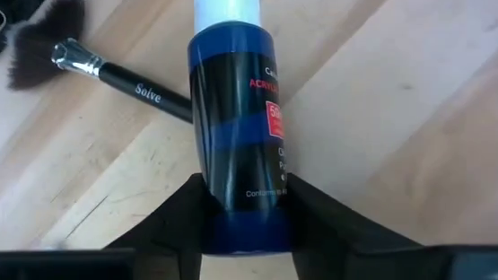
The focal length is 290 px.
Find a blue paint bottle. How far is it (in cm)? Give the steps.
Position in the image: (235, 116)
Edges: (193, 120), (280, 113)
Span in pixels = sqrt((280 - 193)^2 + (120 - 113)^2) = 87 px
Real span ≈ 3.0 cm
Depth = focal length * real span / span in pixels = 290 * 3.0 / 87 = 10.0 cm
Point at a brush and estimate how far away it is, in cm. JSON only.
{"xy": [106, 65], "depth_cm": 15.6}
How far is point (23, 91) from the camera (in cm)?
19.3
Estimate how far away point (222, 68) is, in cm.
9.9
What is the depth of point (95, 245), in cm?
14.5
